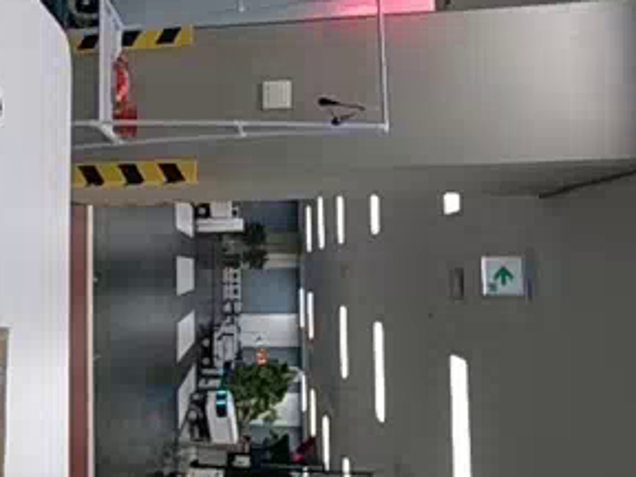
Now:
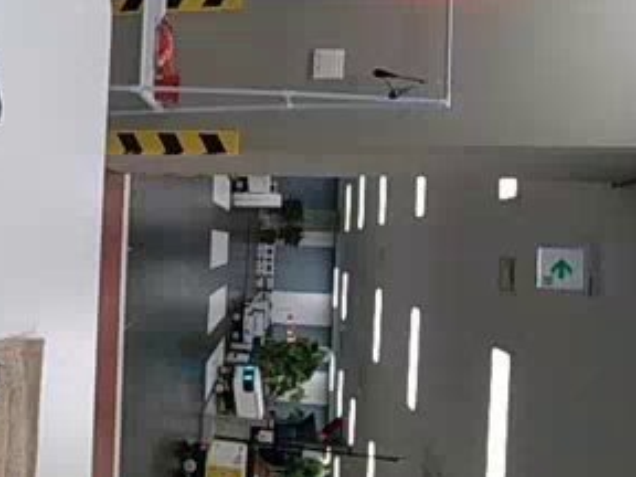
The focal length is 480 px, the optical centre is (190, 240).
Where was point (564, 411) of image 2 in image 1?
[518, 411]
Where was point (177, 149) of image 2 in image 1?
[138, 179]
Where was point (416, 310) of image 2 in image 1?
[378, 324]
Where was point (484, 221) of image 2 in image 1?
[433, 236]
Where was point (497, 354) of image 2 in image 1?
[455, 362]
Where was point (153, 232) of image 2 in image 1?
[118, 262]
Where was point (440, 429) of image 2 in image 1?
[409, 440]
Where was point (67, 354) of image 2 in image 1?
[41, 370]
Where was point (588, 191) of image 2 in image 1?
[520, 202]
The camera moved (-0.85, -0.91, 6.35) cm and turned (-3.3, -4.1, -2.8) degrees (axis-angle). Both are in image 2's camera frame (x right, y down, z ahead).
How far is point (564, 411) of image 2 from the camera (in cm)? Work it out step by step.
Same point in image 1: (518, 411)
Lens distortion: small
With the camera's turn undone = (518, 411) rotated by (3.3, 4.1, 2.8) degrees = (555, 406)
Parallax in x = 555 - 564 = -9 px, too small to triangulate
Estimated depth ≈ 281.4 cm
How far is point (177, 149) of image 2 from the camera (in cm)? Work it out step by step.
Same point in image 1: (138, 179)
Lens distortion: small
With the camera's turn undone = (138, 179) rotated by (3.3, 4.1, 2.8) degrees = (176, 149)
Parallax in x = 176 - 177 = -1 px, too small to triangulate
Estimated depth ≈ 213.9 cm
